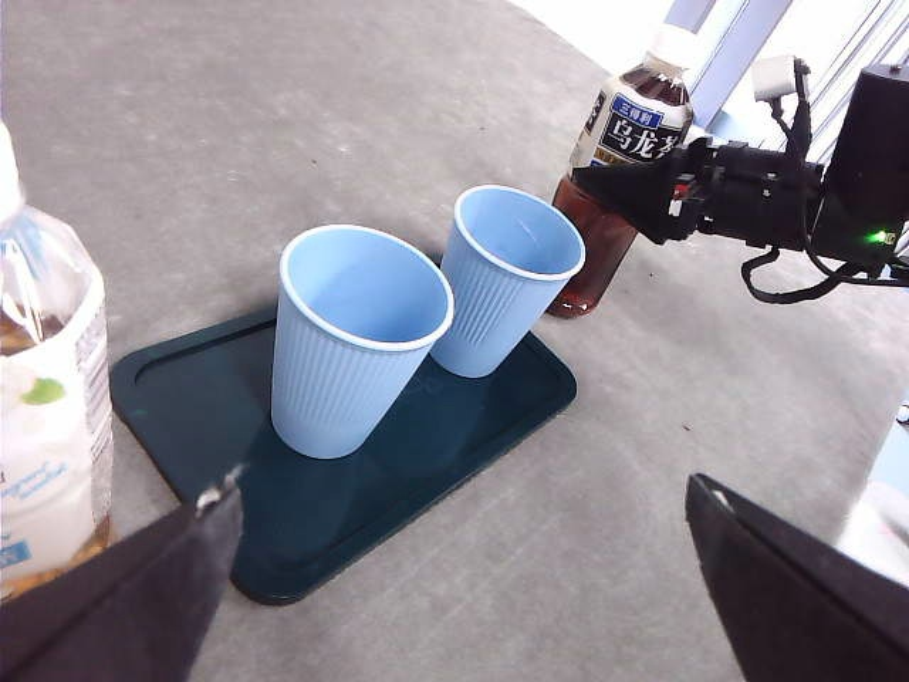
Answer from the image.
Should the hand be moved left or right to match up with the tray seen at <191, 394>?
left
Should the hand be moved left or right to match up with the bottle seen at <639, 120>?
right
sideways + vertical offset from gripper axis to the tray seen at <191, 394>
15.5 cm left; 8.4 cm down
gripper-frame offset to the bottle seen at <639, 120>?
11.3 cm right; 5.9 cm up; 34.1 cm forward
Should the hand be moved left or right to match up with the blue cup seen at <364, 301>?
left
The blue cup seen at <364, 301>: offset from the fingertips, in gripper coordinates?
5.8 cm left; 3.5 cm down; 24.4 cm forward
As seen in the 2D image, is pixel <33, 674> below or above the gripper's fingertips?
below
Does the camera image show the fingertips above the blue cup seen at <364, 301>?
no
